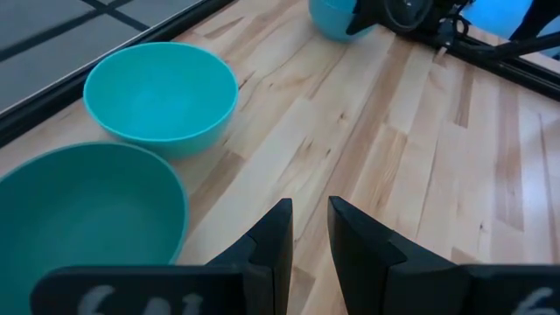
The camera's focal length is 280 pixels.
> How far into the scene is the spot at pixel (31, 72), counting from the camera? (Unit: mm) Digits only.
1443
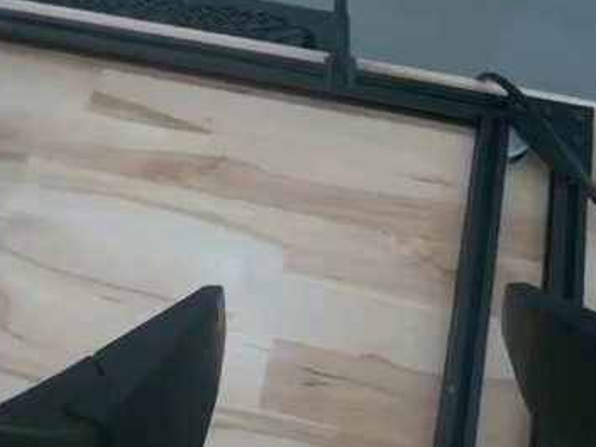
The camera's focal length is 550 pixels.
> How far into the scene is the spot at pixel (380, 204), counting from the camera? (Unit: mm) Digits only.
384
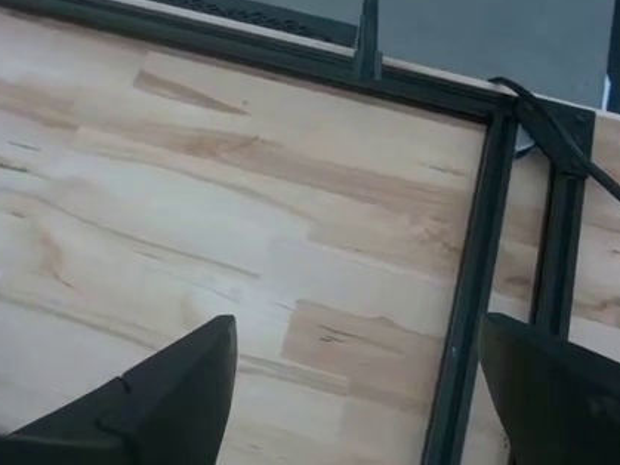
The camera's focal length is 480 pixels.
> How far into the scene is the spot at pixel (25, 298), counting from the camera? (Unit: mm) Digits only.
342
